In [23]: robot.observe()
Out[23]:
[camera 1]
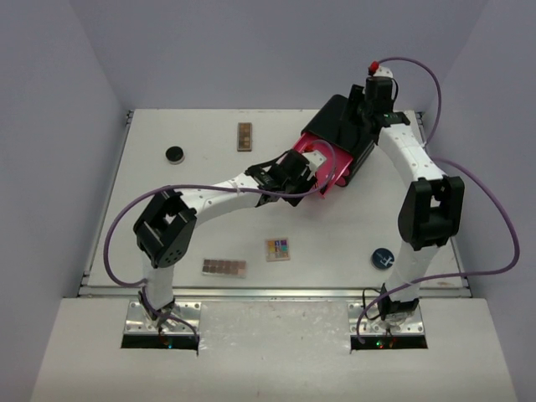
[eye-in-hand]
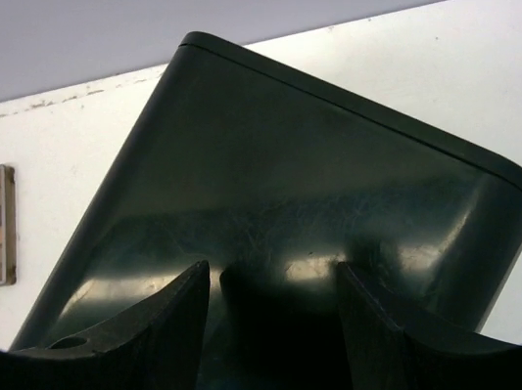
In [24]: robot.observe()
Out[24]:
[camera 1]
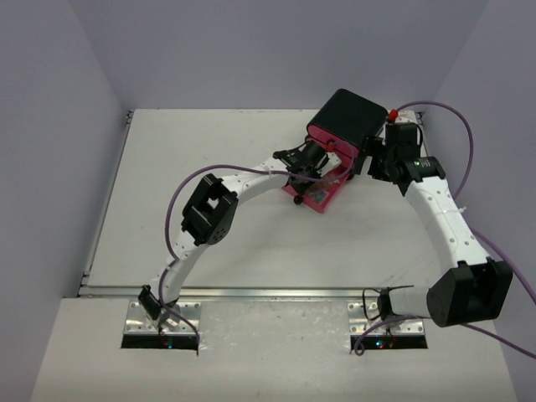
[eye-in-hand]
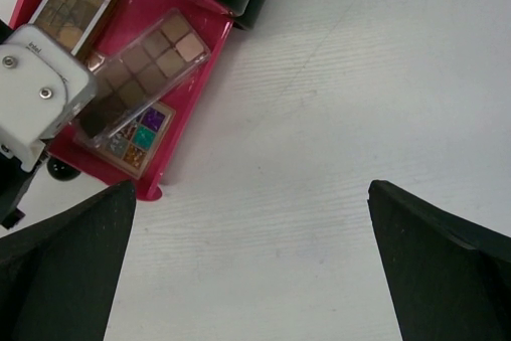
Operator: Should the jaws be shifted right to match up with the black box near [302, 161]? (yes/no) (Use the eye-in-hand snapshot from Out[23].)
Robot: Yes
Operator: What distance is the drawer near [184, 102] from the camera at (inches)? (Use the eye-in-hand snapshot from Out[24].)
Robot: Roughly 13.4 inches
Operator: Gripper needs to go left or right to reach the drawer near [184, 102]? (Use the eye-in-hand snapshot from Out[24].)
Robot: Left
